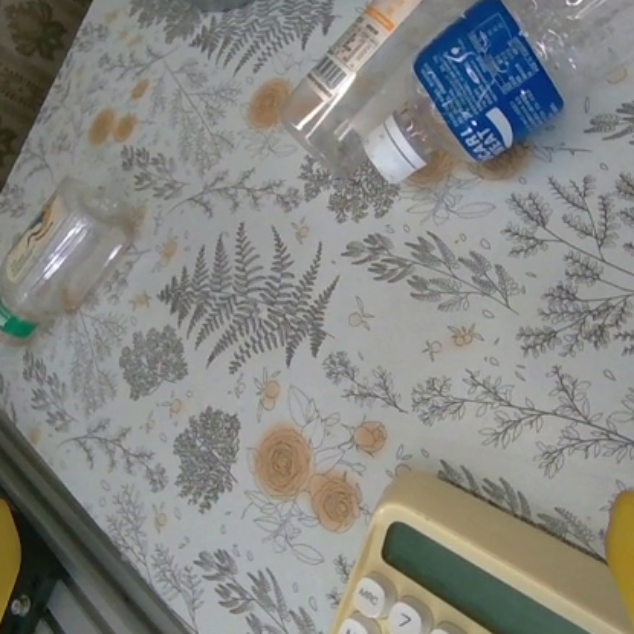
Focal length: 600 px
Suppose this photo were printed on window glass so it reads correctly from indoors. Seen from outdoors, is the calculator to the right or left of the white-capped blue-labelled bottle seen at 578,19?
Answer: right
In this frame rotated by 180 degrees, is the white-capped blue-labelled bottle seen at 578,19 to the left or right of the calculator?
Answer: left
